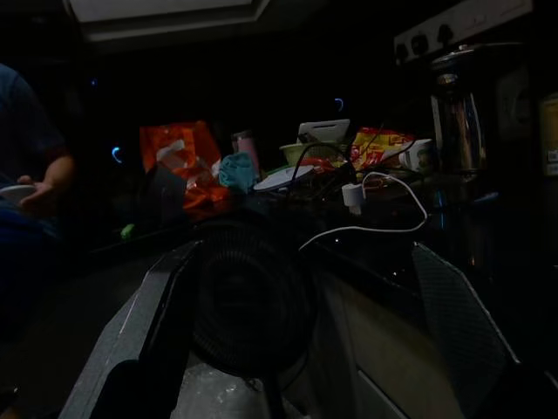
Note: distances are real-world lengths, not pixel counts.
Q1. How far are the point at (424,360) and the point at (365,388) from each other? No need to be exact.
A1. Measured point to point, the point at (424,360) and the point at (365,388) are 23cm apart.

Q2. between the point at (404,188) and the point at (539,114) which is further from camera
A2. Comparing the point at (404,188) with the point at (539,114), the object at greater depth is the point at (404,188).

Q3. Say which is nearer to the lens: the point at (307,139) or the point at (424,360).
A3. Of the point at (307,139) and the point at (424,360), the shallower in depth is the point at (424,360).

Q4. Guess how far the point at (402,356) is from the lens. No need to be exact.
A4. The photo places the point at (402,356) at a depth of 45cm.

Q5. dist the point at (539,114) to the point at (307,139)? No need to be exact.
A5. The segment joining the point at (539,114) and the point at (307,139) has a length of 62cm.

Q6. Distance of the point at (190,139) from the lens? No need to be exact.
A6. The camera's distance to the point at (190,139) comes out to 118cm.

Q7. Is the point at (365,388) less than 40cm out from the lens? Reply YES or NO.
A7. NO

Q8. Checking: how far is the point at (402,356) from the point at (190,139)? No need to be exact.
A8. From the point at (402,356) to the point at (190,139) it is 95cm.

